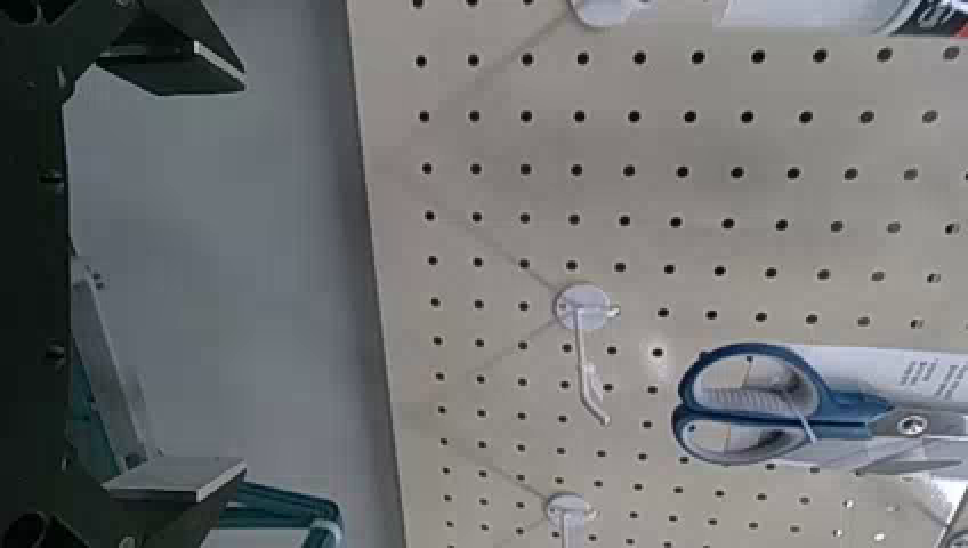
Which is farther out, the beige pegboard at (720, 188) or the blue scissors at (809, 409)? the beige pegboard
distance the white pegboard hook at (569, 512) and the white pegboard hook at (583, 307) roughly 17.6 cm
